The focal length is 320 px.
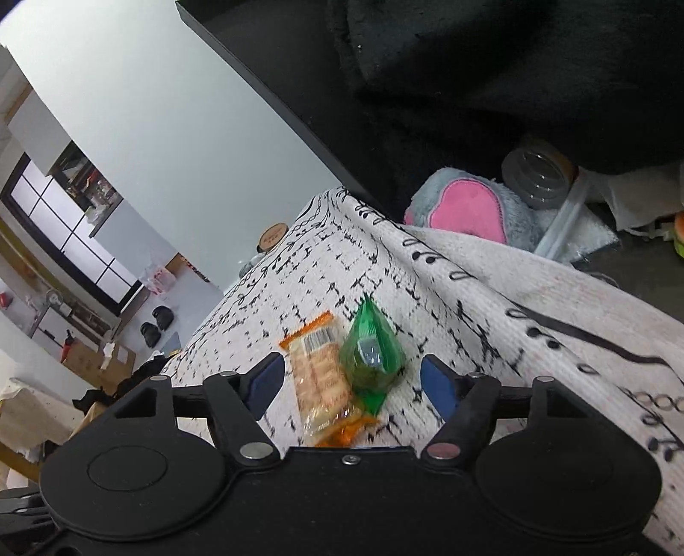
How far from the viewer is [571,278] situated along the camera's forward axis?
5.66 inches

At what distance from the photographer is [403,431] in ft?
0.535

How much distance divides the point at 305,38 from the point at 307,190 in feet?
3.673

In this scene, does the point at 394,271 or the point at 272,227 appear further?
the point at 272,227

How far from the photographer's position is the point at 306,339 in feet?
0.749

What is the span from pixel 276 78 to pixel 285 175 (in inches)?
43.02

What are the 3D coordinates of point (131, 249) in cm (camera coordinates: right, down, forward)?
(-174.2, -25.5, 207.9)

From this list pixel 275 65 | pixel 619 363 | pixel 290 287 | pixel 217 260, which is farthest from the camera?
pixel 217 260

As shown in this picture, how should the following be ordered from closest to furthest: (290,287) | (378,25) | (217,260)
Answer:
(378,25) → (290,287) → (217,260)

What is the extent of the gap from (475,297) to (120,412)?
0.141m

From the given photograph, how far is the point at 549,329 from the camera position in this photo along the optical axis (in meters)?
0.143

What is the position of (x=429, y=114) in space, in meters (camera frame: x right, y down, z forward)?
(0.055, -0.118, 0.198)

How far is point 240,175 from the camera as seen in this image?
3.864 feet

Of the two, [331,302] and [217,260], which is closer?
[331,302]

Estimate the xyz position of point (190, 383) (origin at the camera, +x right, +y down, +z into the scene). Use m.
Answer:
(-0.189, 0.119, 0.327)

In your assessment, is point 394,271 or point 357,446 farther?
point 394,271

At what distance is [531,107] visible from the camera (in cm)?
12.7

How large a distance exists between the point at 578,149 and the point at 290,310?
0.264m

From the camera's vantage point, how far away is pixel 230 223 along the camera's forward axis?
124.9 centimetres

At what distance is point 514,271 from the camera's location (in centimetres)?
16.0

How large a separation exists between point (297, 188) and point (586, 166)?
125.5 centimetres

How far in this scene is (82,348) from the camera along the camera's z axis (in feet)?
4.795

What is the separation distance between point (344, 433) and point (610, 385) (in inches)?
5.60
